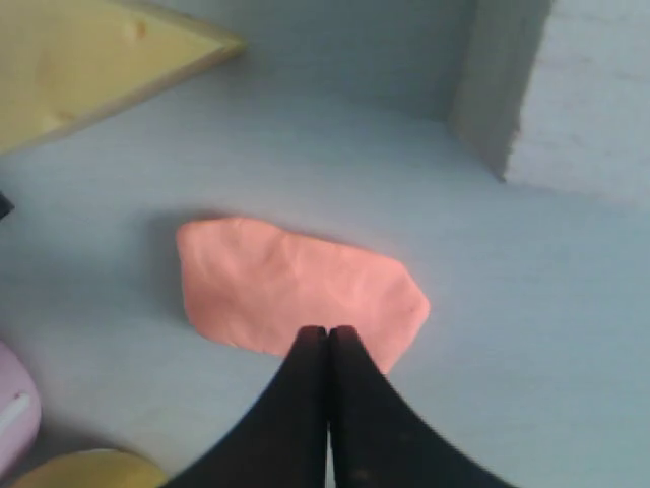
In this image, the depth of the spot at (553, 402) is roughly 16.2 cm.
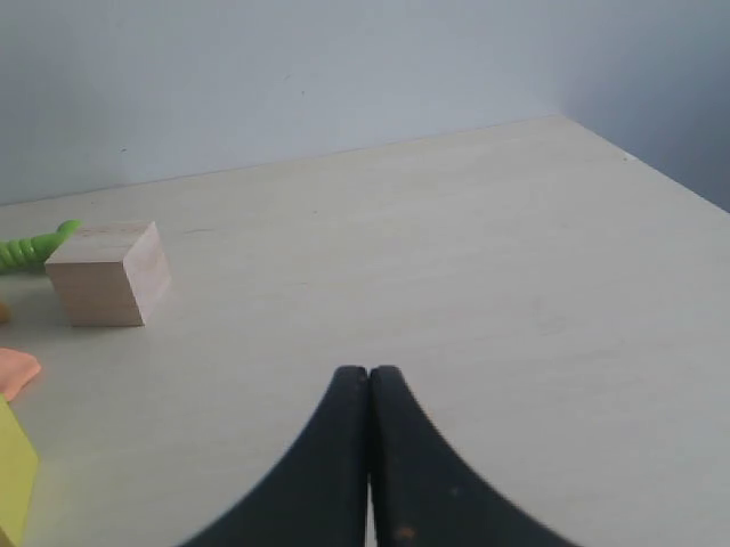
In this image, the depth of the spot at (35, 463) is roughly 33.2 cm.
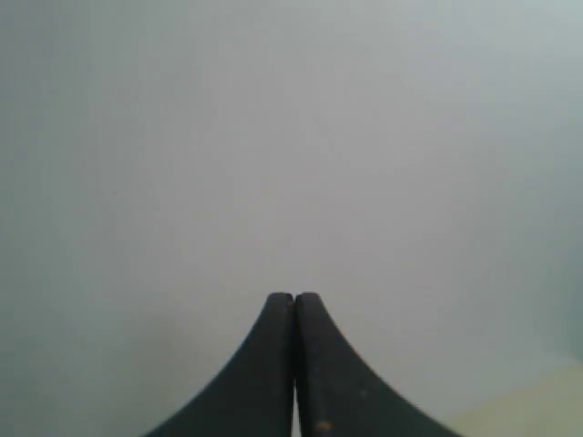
In this image, the depth of the spot at (71, 417) is roughly 56.0 cm.
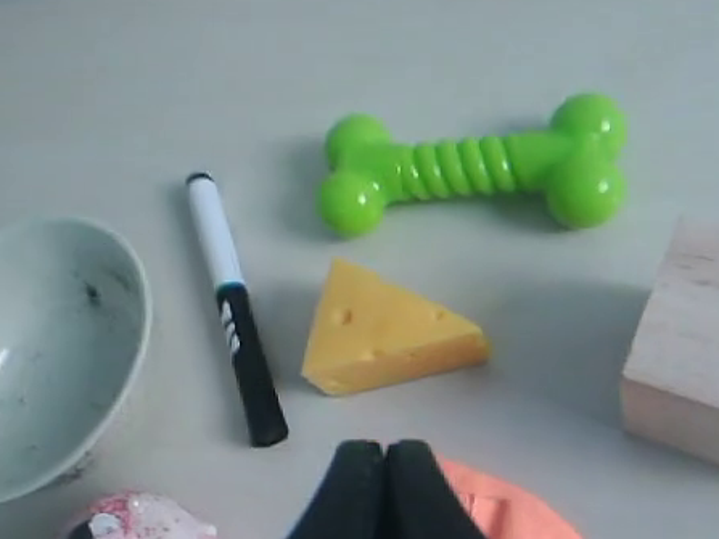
In this image, the depth of the spot at (242, 388) is roughly 33.9 cm.
